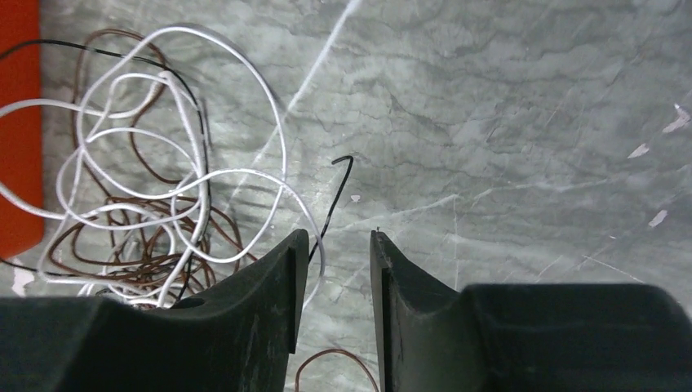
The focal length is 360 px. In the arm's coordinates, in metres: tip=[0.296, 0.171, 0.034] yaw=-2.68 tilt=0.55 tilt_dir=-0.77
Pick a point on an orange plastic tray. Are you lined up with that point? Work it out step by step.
Orange plastic tray: pixel (20, 71)
Spot straight below the gripper: (351, 214)
Error right in the picture ≈ -0.158 m
Error up in the picture ≈ 0.068 m
Picture right, in the arm's axes = (cos(yaw), sin(yaw)) = (cos(-2.68), sin(-2.68)) = (-0.895, -0.445)
Picture up, in the arm's axes = (-sin(yaw), cos(yaw)) = (0.445, -0.895)
Move = error right × picture right + error up × picture up = -0.158 × (-0.895, -0.445) + 0.068 × (0.445, -0.895) = (0.172, 0.009) m
Target = tip + move = (0.296, 0.171) + (0.172, 0.009) = (0.468, 0.180) m
Distance to move = √(0.172² + 0.009²) = 0.172 m
Lined up (within 0.02 m)? 0.172 ≥ 0.02, so no
